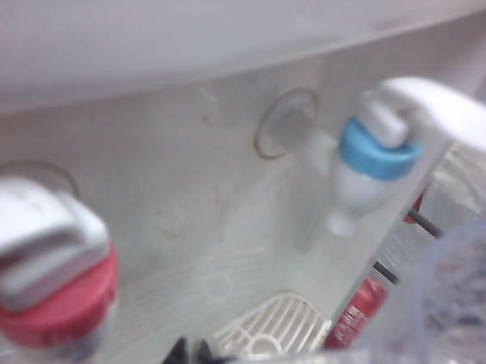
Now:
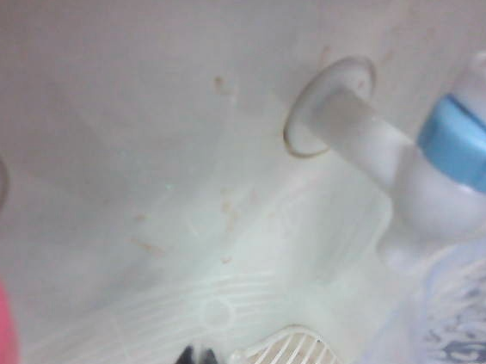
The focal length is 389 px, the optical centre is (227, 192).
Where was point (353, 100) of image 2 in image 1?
[301, 117]
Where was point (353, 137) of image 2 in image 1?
[302, 144]
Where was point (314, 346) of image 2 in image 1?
[300, 307]
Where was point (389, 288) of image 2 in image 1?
[355, 255]
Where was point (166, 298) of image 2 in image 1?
[178, 270]
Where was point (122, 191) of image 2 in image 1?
[146, 194]
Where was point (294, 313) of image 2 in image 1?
[283, 284]
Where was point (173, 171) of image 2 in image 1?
[179, 178]
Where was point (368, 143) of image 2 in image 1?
[312, 148]
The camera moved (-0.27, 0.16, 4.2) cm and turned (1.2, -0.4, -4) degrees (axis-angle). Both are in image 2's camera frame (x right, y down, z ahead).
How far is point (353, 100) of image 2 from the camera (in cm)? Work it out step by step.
Same point in image 1: (301, 117)
Lens distortion: small
Corrected for the turn = (301, 117) rotated by (-1.2, 0.4, 4) degrees = (308, 131)
Disparity in x = 308 − 353 = -45 px
Pixels from centre = 308 − 227 = 81 px
Depth = (focal length × move right − pixels from centre × move ahead) / disparity = (389 × (-0.27) − 81 × 4.2) / (-45) = (-105.03 − 340.2) / (-45) = -445.23 / (-45) = 9.9 cm
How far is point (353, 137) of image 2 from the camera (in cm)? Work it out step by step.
Same point in image 1: (302, 144)
Lens distortion: small
Corrected for the turn = (302, 144) rotated by (-1.2, 0.4, 4) degrees = (308, 158)
Disparity in x = 308 − 353 = -45 px
Pixels from centre = 308 − 227 = 81 px
Depth = (focal length × move right − pixels from centre × move ahead) / disparity = (389 × (-0.27) − 81 × 4.2) / (-45) = (-105.03 − 340.2) / (-45) = -445.23 / (-45) = 9.9 cm
